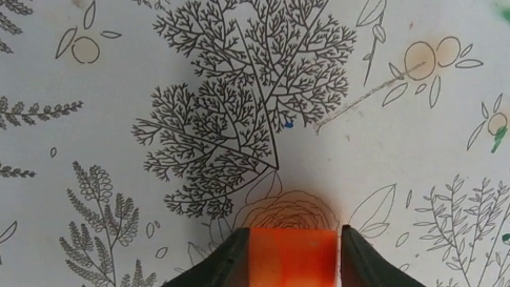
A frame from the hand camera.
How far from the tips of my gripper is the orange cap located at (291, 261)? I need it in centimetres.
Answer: 1.2 centimetres from the fingertips.
